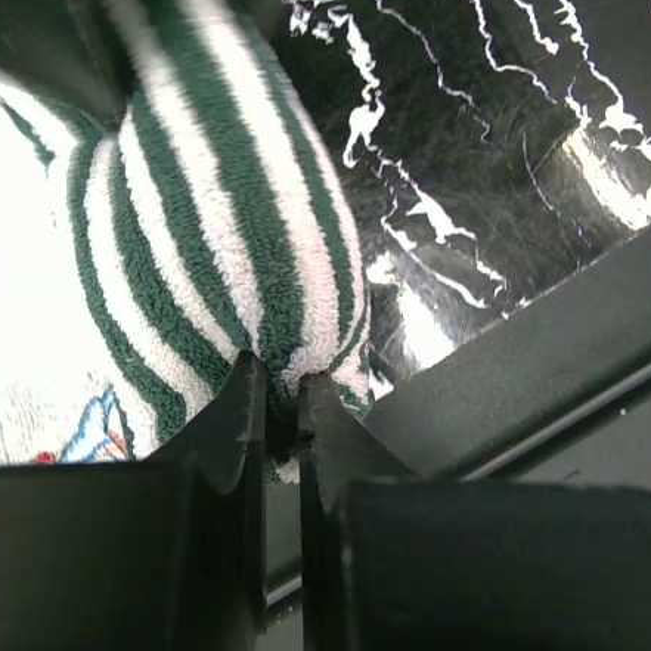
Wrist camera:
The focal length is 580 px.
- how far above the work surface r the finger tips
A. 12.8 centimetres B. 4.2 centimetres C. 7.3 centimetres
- B
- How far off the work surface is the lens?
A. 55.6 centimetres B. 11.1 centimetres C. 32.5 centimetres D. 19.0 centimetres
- D
